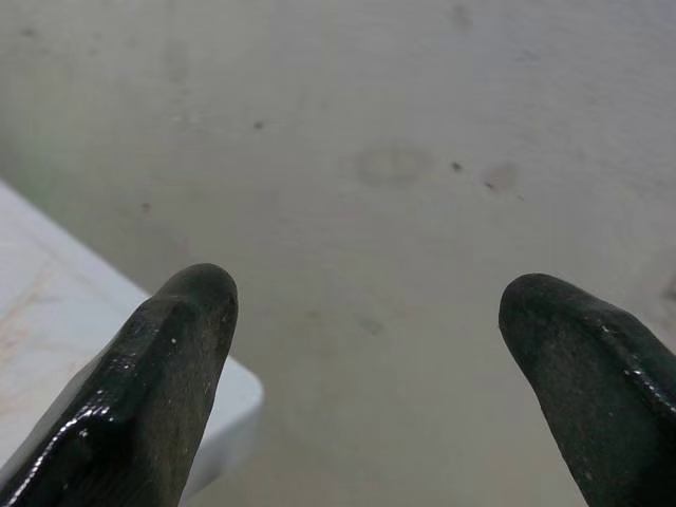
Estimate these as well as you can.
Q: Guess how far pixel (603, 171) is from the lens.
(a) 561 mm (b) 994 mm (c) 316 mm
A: c
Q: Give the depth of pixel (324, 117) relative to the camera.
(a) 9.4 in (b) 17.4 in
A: b
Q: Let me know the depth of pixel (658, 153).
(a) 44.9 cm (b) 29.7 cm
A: b
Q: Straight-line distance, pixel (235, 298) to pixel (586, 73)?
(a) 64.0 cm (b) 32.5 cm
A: b
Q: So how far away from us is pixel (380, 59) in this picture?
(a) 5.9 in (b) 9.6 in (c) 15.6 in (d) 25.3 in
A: c
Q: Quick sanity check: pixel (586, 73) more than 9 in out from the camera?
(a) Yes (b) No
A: a
